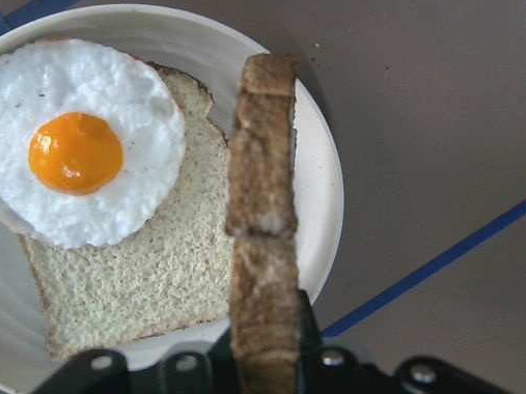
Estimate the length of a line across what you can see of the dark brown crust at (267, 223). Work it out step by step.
Actual size ≈ 1.6 cm
Endpoints: (225, 224), (297, 223)
Size in the image = √((297 - 225)² + (224 - 223)²) = 72 px
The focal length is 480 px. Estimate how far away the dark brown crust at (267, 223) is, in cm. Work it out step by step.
Depth = focal length · actual size / size in the image = 480 · 1.6 / 72 = 10.7 cm
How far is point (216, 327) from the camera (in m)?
0.253
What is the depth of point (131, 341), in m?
0.247
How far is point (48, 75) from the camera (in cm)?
19.1
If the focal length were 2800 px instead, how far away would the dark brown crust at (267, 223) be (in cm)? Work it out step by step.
Depth = focal length · actual size / size in the image = 2800 · 1.6 / 72 = 62.2 cm
